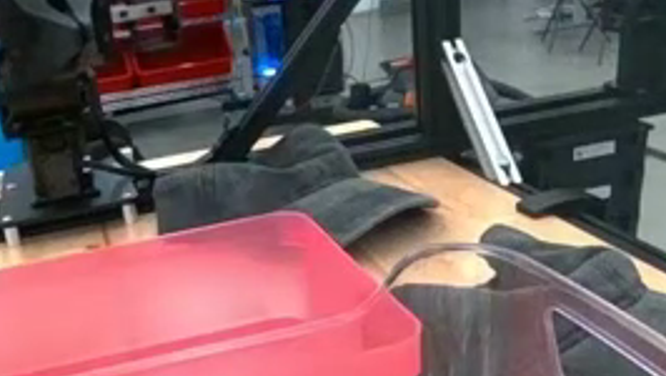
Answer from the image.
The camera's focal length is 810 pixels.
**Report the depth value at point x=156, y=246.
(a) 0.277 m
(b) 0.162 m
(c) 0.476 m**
c

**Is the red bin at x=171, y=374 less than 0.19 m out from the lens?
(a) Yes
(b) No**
b

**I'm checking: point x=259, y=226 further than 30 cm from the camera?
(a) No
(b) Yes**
b

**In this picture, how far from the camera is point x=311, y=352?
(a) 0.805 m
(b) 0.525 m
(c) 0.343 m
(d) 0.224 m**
c

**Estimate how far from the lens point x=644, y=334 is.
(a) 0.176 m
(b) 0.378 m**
b

